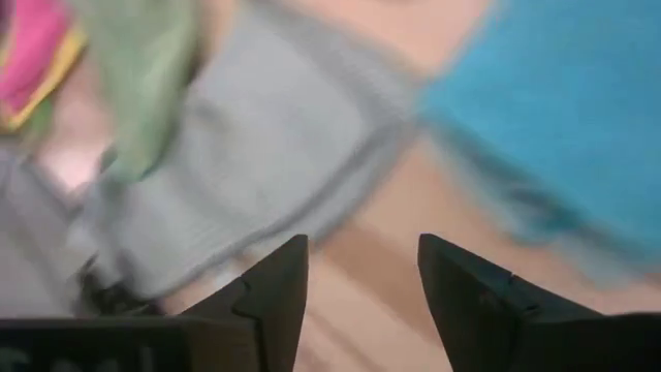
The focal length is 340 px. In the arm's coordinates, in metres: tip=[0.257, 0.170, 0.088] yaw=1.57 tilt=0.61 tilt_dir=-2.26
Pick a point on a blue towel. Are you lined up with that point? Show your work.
Blue towel: pixel (559, 114)
Where the gripper would land if lowered straight down: (432, 220)
Error right in the image ≈ 0.064 m
Error up in the image ≈ 0.055 m
Image right, in the arm's axes = (cos(yaw), sin(yaw)) = (cos(1.57), sin(1.57)) = (0.001, 1.000)
Image up, in the arm's axes = (-sin(yaw), cos(yaw)) = (-1.000, 0.001)
Move = error right × image right + error up × image up = 0.064 × (0.001, 1.000) + 0.055 × (-1.000, 0.001) = (-0.055, 0.064) m
Goal = tip + move = (0.257, 0.170) + (-0.055, 0.064) = (0.202, 0.234) m
Distance to move = √((-0.055)² + 0.064²) = 0.084 m
Lined up (within 0.02 m)? 0.084 ≥ 0.02, so no
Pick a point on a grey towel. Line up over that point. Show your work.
Grey towel: pixel (258, 155)
Where the gripper would land if lowered straight down: (432, 220)
Error right in the image ≈ -0.133 m
Error up in the image ≈ 0.045 m
Image right, in the arm's axes = (cos(yaw), sin(yaw)) = (cos(1.57), sin(1.57)) = (0.001, 1.000)
Image up, in the arm's axes = (-sin(yaw), cos(yaw)) = (-1.000, 0.001)
Move = error right × image right + error up × image up = -0.133 × (0.001, 1.000) + 0.045 × (-1.000, 0.001) = (-0.045, -0.133) m
Goal = tip + move = (0.257, 0.170) + (-0.045, -0.133) = (0.212, 0.037) m
Distance to move = √((-0.045)² + (-0.133)²) = 0.140 m
Already lined up (within 0.02 m)? 0.140 ≥ 0.02, so no
